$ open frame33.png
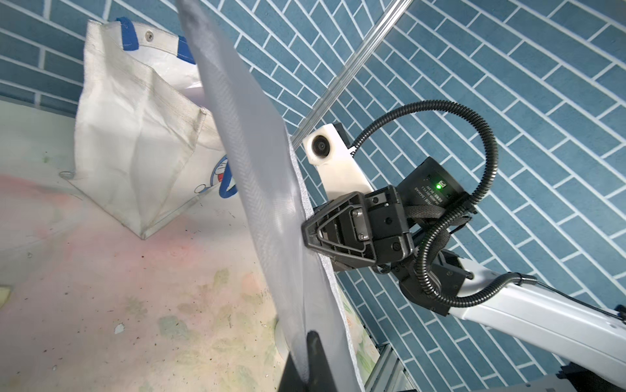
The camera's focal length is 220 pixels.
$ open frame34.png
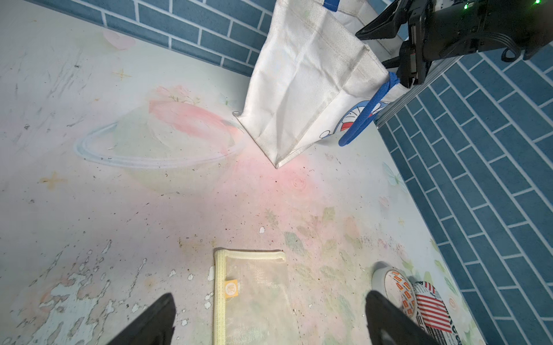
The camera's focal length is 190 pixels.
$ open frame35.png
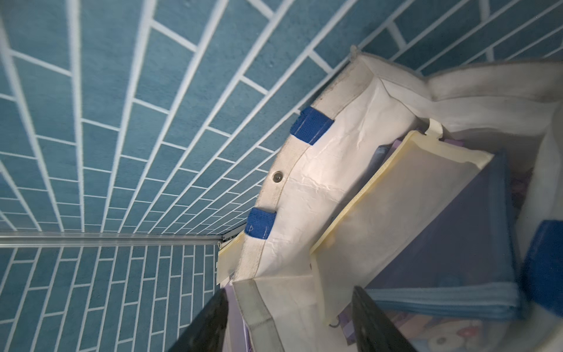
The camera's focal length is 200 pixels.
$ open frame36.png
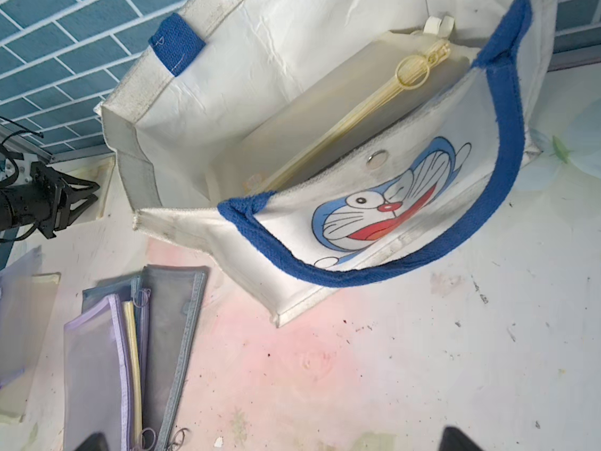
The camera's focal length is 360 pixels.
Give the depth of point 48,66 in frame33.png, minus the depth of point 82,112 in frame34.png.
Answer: 0.078 m
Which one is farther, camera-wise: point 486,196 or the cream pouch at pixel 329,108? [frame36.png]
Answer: the cream pouch at pixel 329,108
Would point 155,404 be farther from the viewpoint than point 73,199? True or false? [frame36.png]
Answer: false
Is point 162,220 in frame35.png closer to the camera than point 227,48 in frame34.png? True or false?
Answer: false
